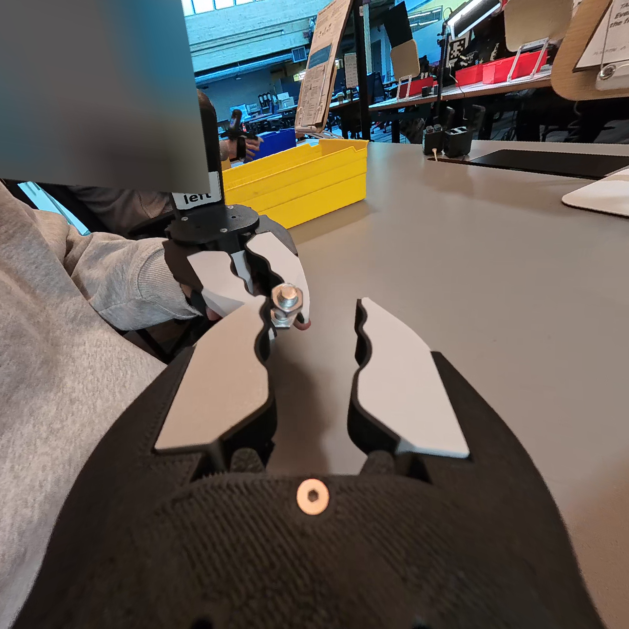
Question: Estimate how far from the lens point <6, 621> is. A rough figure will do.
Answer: around 5 in

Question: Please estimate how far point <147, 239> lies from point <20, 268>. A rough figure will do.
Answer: around 4 in

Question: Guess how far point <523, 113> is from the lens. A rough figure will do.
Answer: around 69 in

